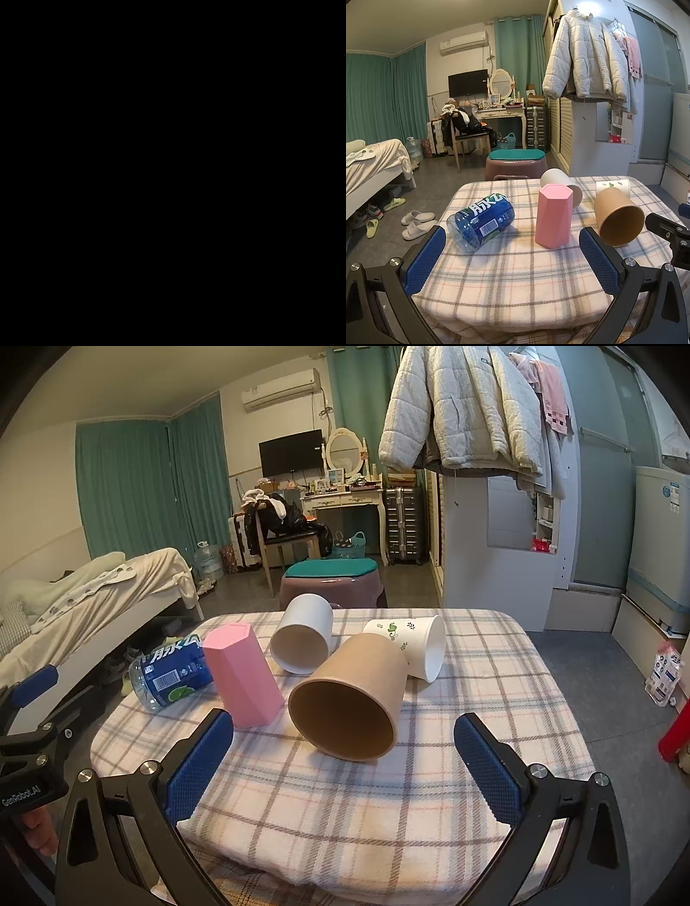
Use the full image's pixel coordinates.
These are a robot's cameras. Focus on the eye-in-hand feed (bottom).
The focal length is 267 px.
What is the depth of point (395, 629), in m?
0.28
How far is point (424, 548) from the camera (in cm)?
226.0
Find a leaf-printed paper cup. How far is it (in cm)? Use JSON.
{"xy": [414, 645], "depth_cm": 25.4}
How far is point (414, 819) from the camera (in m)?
0.15
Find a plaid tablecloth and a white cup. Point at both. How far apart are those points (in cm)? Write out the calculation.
Plaid tablecloth: pixel (345, 811), depth ≈ 16.8 cm
White cup: pixel (304, 639), depth ≈ 29.9 cm
Gap in the image plane ≈ 13.5 cm
Depth gap = 29.9 − 16.8 = 13.1 cm
Straight-line distance = √(gap in the image plane² + depth gap²) = √(13.5² + 13.1²) = 18.8 cm
